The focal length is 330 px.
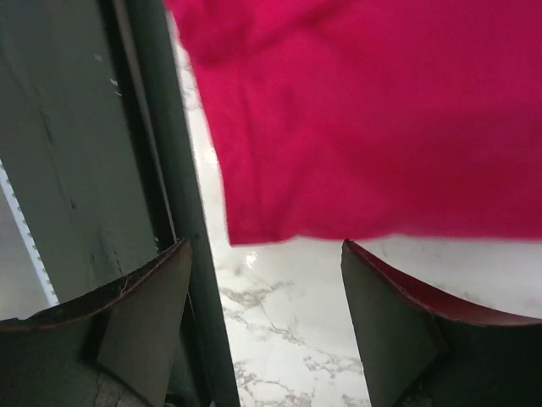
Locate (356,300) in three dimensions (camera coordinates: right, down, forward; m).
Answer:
(0.032, 0.036, 0.124)

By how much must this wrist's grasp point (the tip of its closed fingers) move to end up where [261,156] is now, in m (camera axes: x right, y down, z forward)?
(-0.002, -0.045, 0.019)

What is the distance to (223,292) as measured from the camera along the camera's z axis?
221 mm

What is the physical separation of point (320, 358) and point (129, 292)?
16.5cm

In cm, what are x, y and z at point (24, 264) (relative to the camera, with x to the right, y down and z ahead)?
(-20.5, 5.1, 27.3)

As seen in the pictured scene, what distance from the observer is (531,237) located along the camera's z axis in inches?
5.66

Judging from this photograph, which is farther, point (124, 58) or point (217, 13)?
point (124, 58)

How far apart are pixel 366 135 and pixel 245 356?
7.01 inches

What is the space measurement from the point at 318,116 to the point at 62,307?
0.401ft

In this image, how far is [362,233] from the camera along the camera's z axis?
0.166m

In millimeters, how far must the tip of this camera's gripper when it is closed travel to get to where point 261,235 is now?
30

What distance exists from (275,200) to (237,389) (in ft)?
0.560

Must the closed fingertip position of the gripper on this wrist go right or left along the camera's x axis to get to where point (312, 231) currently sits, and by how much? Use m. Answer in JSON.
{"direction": "right", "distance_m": 0.024}

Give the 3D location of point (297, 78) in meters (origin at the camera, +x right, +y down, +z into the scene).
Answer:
(0.012, -0.056, 0.146)

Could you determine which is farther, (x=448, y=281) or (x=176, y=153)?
(x=176, y=153)

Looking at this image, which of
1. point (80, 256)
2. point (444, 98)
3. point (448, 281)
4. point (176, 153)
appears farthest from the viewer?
point (80, 256)

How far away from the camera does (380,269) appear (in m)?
0.107

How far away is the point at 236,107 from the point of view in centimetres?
16.1

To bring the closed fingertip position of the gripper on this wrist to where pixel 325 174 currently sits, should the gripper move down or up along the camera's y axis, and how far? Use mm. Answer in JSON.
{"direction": "up", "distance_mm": 35}

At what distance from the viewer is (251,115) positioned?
16.2 centimetres

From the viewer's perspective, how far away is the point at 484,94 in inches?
4.95

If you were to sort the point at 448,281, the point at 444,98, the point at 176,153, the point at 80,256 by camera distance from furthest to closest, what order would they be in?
the point at 80,256
the point at 176,153
the point at 448,281
the point at 444,98

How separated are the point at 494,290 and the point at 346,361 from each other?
0.097 meters

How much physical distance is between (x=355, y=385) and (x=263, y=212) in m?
0.137

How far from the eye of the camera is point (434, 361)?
0.216ft

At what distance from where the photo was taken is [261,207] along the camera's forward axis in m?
0.173

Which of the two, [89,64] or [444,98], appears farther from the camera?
[89,64]
